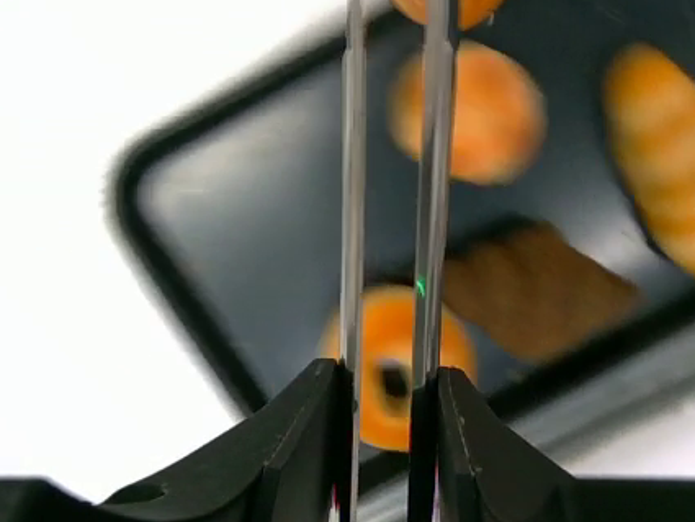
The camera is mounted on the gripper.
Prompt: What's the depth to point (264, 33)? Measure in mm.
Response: approx. 335 mm

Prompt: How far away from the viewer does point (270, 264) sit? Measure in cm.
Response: approx. 36.2 cm

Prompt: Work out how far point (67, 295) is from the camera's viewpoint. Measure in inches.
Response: approx. 14.3 in

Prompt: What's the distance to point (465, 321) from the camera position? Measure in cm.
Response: approx. 37.0 cm

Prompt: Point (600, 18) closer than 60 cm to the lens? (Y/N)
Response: Y

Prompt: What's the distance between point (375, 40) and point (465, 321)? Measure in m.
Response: approx. 0.161 m

